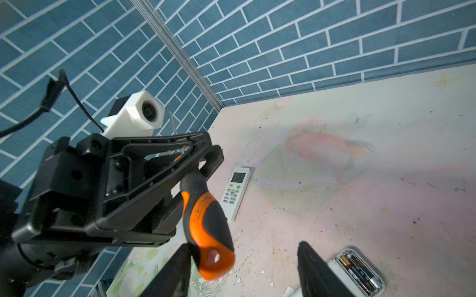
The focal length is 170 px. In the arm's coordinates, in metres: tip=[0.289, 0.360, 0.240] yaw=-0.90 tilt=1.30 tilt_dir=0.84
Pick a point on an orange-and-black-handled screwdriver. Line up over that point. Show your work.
Orange-and-black-handled screwdriver: at (206, 221)
Where the gripper would land: (240, 251)
Offset right in the image: about -0.009 m
Offset up in the image: about 0.011 m
Image right, in the arm's axes = (cos(yaw), sin(yaw)) = (cos(-0.90), sin(-0.90)) = (0.622, -0.783)
Image up, in the arm's axes = (-sin(yaw), cos(yaw)) = (0.783, 0.622)
Move = offset right * image right + offset up * image up = -0.009 * (0.622, -0.783) + 0.011 * (0.783, 0.622) = (0.003, 0.014) m
New position = tip + move = (0.289, 0.360) + (0.003, 0.014) = (0.292, 0.374) m
Distance to move = sqrt(0.003^2 + 0.014^2) = 0.014 m
Lined up before the move (within 0.02 m)? 0.014 < 0.02, so yes
